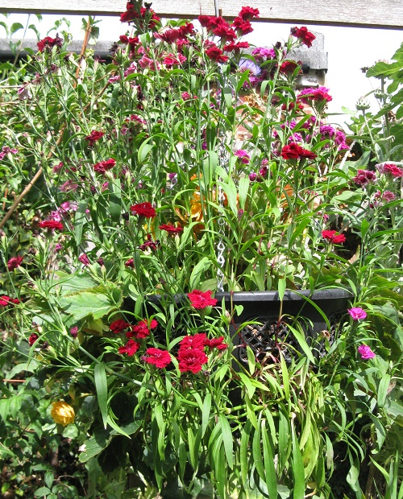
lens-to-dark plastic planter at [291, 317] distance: 1.28 m
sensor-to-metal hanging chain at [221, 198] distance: 1.42 m
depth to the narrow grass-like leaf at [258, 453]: 1.18 m
